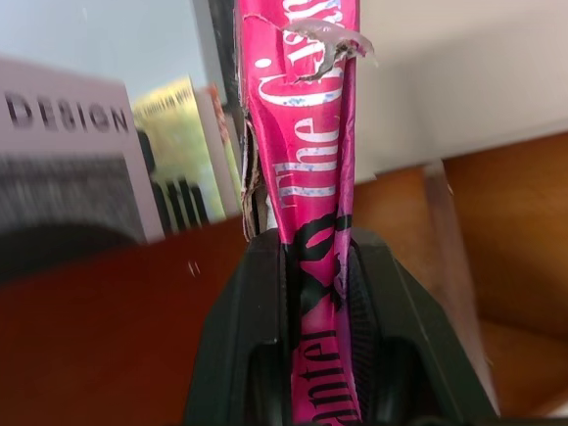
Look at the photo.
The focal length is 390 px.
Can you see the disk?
no
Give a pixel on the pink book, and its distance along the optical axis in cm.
[305, 143], 8.3 cm
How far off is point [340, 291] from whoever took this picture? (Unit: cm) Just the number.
8.4
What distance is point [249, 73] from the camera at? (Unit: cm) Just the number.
9.1
